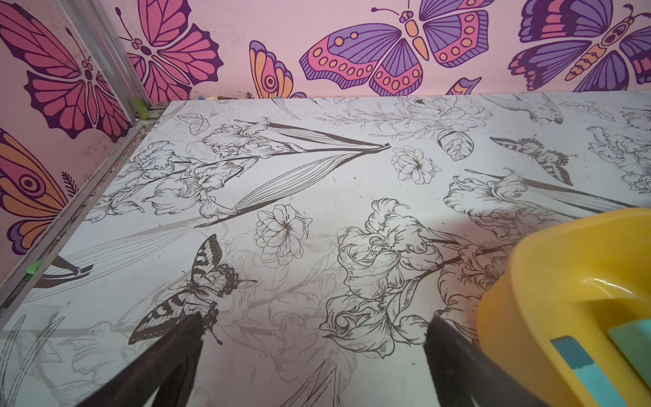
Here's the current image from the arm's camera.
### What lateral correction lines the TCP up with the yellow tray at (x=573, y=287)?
Right 7.9 inches.

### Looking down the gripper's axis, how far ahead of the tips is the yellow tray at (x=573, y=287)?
2.7 inches.

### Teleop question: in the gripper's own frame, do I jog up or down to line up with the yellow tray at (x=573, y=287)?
Down.

